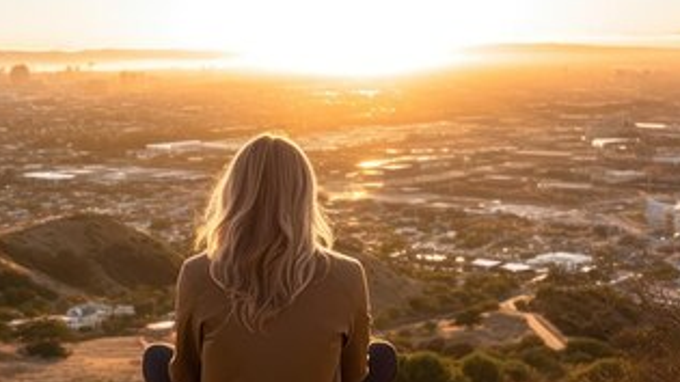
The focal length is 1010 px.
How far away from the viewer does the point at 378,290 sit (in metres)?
30.1

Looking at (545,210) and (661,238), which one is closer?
(661,238)

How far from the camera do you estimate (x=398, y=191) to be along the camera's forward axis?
69366 mm

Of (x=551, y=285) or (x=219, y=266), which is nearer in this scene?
(x=219, y=266)

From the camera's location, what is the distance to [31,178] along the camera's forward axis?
73776 mm

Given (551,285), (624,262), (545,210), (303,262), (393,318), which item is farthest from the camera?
(545,210)

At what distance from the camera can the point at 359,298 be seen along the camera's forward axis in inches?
132

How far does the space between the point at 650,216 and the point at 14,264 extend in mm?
35942

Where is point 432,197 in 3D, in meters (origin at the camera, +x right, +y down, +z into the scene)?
(5.99, 0.44, 66.10)

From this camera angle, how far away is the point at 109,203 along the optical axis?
2453 inches

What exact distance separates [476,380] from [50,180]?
64.1 meters

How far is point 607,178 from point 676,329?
70.1 meters

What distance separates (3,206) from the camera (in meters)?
60.5

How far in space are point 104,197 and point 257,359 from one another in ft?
210

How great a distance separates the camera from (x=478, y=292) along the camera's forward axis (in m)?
30.6

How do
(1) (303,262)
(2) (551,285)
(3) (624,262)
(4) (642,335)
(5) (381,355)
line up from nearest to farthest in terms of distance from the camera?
(1) (303,262), (5) (381,355), (4) (642,335), (2) (551,285), (3) (624,262)

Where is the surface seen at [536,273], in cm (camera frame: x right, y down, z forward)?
(768, 323, 4010)

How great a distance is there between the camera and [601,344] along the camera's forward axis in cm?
1858

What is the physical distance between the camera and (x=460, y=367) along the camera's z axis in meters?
13.0

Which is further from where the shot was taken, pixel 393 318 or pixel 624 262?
pixel 624 262

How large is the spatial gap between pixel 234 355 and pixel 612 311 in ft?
71.5

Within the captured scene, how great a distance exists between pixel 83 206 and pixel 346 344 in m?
59.6

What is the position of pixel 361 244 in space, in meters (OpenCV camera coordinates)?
(0.95, 2.44, 45.53)
